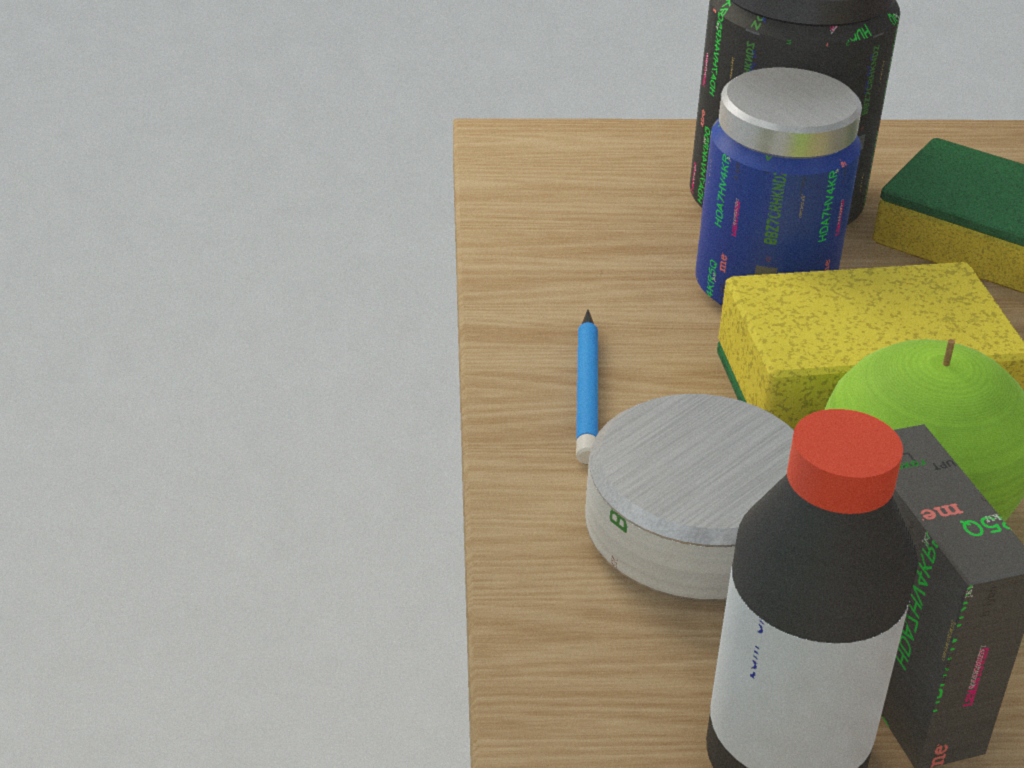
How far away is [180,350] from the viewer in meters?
2.098

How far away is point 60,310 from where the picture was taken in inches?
85.25

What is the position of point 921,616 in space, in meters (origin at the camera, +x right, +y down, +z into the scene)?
(0.126, 0.072, 0.482)

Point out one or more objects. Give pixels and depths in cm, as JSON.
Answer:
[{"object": "box", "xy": [952, 610], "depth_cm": 46.3}, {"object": "can", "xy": [681, 488], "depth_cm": 55.7}]

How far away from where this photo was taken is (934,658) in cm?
47.8

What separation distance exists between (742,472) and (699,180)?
24.2cm

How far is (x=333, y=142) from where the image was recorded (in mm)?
2572

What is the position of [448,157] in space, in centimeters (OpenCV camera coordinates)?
(-10.3, -36.8, 254.2)

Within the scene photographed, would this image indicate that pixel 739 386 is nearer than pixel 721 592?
No

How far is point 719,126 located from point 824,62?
6.1 cm

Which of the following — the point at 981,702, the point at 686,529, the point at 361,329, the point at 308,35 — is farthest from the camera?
the point at 308,35

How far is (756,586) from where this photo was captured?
1.459 ft

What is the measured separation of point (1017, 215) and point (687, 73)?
2143mm

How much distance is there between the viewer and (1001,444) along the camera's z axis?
54.4 cm

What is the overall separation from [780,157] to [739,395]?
101mm

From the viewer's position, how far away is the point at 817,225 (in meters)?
0.671

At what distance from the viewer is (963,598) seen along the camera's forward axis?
0.456m

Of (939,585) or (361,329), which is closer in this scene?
(939,585)
